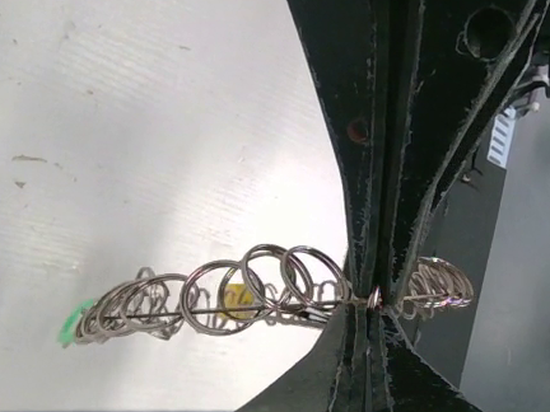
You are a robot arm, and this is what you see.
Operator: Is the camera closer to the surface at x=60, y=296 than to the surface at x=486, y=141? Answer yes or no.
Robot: yes
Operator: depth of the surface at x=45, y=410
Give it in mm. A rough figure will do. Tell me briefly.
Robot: 355 mm or so.
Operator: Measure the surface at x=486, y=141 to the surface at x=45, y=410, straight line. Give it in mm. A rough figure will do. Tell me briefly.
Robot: About 432 mm.
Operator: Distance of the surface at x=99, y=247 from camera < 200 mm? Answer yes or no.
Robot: no
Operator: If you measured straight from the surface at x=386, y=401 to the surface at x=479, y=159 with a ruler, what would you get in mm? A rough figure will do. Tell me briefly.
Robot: Around 485 mm, point to point.
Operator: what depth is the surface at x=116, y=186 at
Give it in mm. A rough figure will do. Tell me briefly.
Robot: About 383 mm.
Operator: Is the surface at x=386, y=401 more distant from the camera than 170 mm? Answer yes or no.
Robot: no
